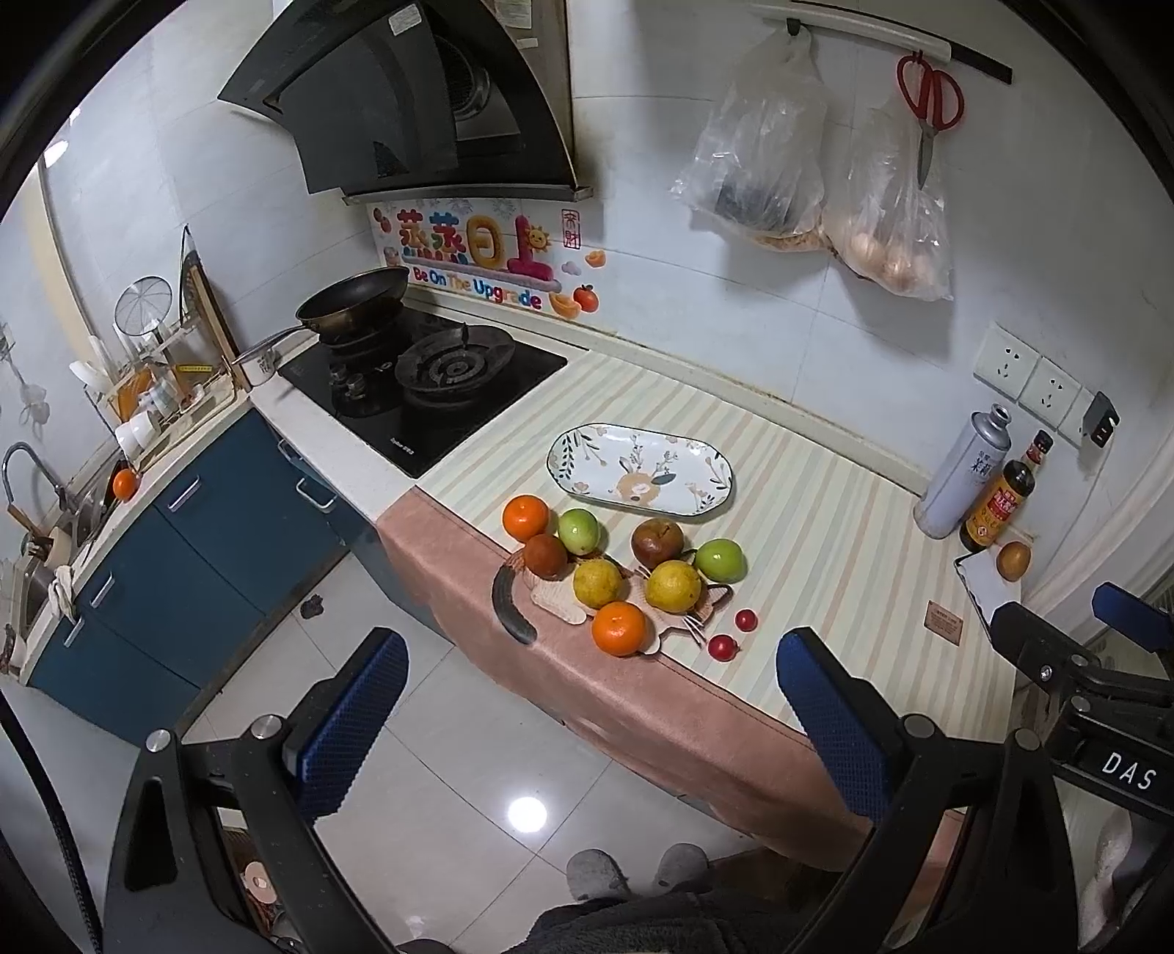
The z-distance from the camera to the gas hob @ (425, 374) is 84.7 centimeters.
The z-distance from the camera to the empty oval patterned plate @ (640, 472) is 68.2 centimeters.
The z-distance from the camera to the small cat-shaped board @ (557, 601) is 55.3 centimeters.
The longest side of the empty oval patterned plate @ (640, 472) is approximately 28.3 centimeters.
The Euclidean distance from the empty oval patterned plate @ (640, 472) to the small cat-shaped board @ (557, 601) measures 24.3 centimeters.
